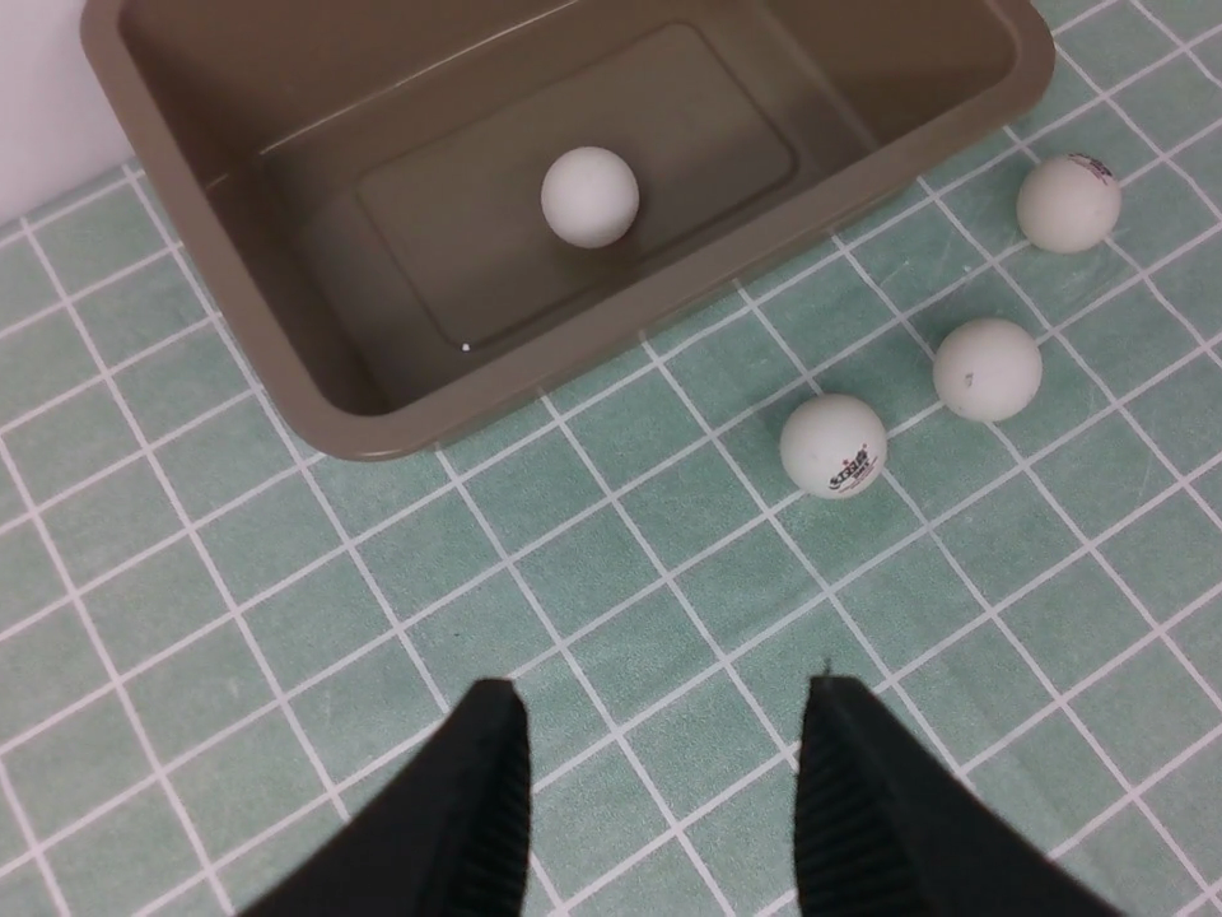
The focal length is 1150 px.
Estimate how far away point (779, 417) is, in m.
0.465
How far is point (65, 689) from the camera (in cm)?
42.9
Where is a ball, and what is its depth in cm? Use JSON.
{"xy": [1068, 208], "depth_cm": 46.6}
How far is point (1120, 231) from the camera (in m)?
0.494
